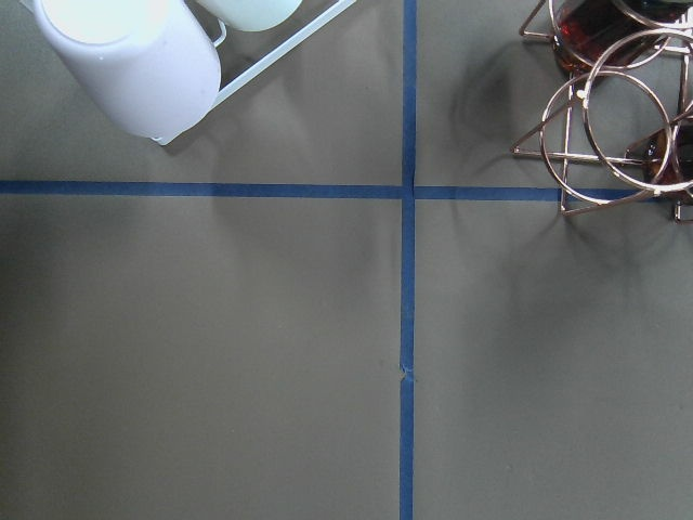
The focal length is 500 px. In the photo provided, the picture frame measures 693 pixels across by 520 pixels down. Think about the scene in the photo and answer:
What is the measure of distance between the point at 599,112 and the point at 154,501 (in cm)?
43.9

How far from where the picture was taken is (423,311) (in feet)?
1.23

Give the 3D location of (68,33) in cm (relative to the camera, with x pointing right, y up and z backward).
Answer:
(-11.6, 9.6, -20.8)

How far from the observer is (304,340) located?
37.2 centimetres

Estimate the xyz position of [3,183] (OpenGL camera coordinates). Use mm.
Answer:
(-254, 59, -371)

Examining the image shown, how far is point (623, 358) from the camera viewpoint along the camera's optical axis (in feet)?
1.23

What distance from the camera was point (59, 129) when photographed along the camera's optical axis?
373 mm

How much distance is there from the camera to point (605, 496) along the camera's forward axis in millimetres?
373

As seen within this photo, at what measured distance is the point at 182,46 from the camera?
238 millimetres

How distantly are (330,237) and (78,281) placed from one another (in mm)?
188

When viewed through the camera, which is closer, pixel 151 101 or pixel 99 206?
pixel 151 101

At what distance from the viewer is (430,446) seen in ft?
1.22

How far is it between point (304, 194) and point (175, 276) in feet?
0.37

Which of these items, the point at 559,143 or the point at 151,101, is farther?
the point at 559,143

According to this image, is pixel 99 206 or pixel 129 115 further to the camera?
pixel 99 206

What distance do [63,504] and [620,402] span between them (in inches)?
16.45

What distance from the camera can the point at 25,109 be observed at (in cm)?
37.2

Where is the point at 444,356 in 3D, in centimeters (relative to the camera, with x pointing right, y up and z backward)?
(7.2, -7.0, -37.4)

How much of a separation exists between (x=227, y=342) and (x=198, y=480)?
0.10 meters

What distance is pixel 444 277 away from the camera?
37.5cm

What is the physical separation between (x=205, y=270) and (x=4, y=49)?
223 mm
